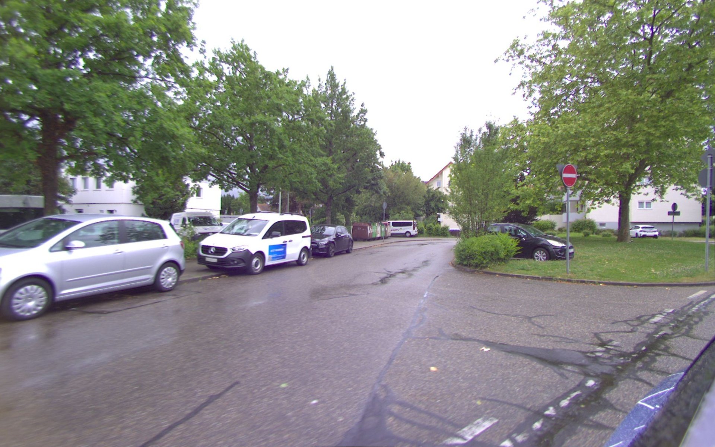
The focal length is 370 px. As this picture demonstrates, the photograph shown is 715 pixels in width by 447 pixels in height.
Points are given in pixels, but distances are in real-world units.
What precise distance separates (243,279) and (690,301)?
9.64 metres

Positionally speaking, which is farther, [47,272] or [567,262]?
[567,262]

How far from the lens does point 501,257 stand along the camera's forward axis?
12028mm

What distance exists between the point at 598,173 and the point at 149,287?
20148mm

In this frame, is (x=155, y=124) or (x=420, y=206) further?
(x=420, y=206)

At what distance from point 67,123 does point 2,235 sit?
5.34 metres

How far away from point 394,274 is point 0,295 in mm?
8246

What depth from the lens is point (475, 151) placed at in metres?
12.7

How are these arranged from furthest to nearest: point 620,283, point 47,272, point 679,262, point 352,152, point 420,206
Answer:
1. point 420,206
2. point 352,152
3. point 679,262
4. point 620,283
5. point 47,272

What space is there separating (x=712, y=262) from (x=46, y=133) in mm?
20945

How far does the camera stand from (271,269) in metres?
11.7

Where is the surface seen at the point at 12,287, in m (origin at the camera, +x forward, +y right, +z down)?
(5.42, -4.99, 0.96)

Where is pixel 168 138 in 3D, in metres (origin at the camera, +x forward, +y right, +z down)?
(11.89, -5.91, -2.51)

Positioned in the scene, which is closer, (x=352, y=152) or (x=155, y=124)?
(x=155, y=124)

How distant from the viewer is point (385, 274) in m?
10.8

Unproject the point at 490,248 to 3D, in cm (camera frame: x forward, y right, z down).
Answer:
(1154, 430, 88)

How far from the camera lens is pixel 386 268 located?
1216 centimetres

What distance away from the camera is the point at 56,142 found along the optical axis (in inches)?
516

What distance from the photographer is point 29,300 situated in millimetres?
5556

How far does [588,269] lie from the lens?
1030cm

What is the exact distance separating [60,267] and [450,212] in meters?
11.2

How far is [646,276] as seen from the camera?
31.7ft

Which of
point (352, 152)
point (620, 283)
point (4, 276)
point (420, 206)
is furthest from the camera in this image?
point (420, 206)
